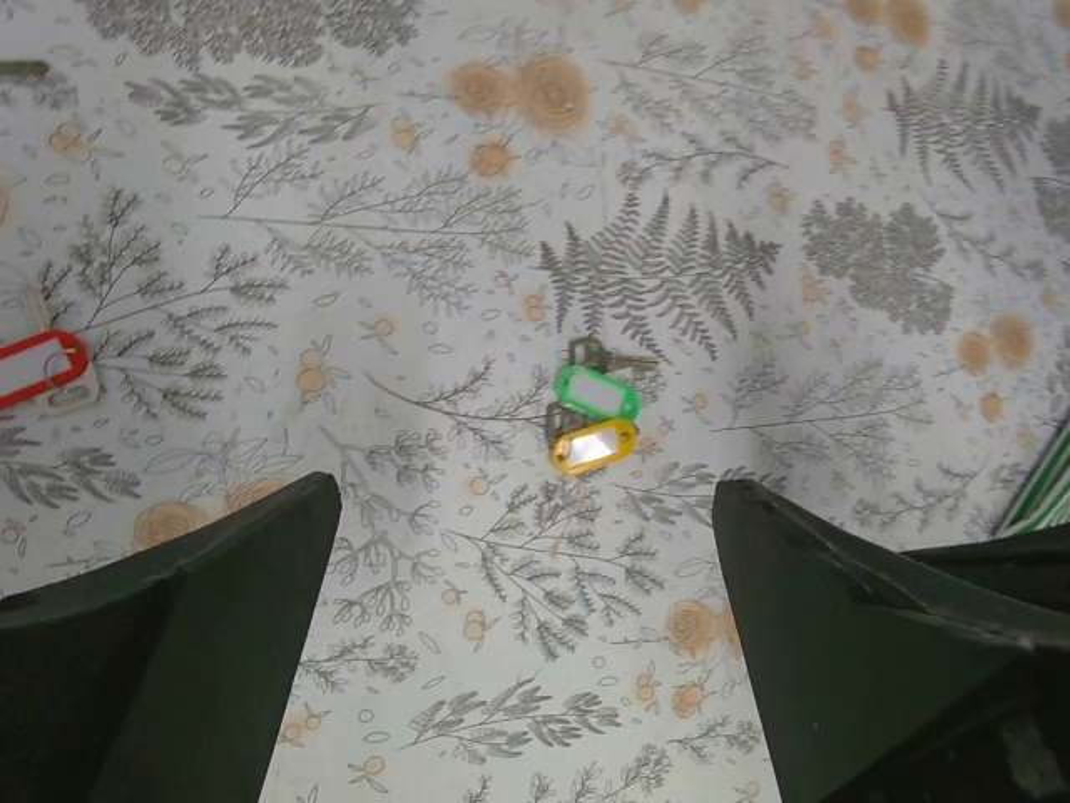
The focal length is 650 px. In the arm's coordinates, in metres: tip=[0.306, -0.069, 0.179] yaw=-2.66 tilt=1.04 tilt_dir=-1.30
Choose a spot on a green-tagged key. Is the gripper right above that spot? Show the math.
Green-tagged key: pixel (589, 392)
Going straight down, the gripper lands at: (405, 492)
Offset right in the picture ~ 0.093 m
Offset up in the picture ~ 0.052 m
Picture right, in the arm's axes = (cos(yaw), sin(yaw)) = (cos(-2.66), sin(-2.66)) = (-0.886, -0.463)
Picture up, in the arm's axes = (-sin(yaw), cos(yaw)) = (0.463, -0.886)
Move = offset right * picture right + offset up * picture up = 0.093 * (-0.886, -0.463) + 0.052 * (0.463, -0.886) = (-0.058, -0.089) m
Target = tip + move = (0.306, -0.069) + (-0.058, -0.089) = (0.248, -0.158) m
Length of the move = sqrt((-0.058)**2 + (-0.089)**2) = 0.106 m
Lined up (within 0.02 m)? 0.106 >= 0.02, so no
